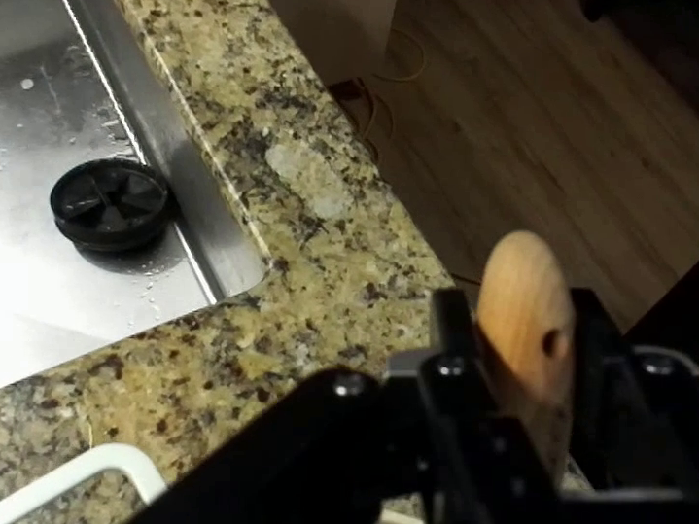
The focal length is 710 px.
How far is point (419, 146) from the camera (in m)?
1.594
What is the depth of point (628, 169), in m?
1.658
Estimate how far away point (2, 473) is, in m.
0.313
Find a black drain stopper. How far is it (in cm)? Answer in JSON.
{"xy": [110, 203], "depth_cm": 54.3}
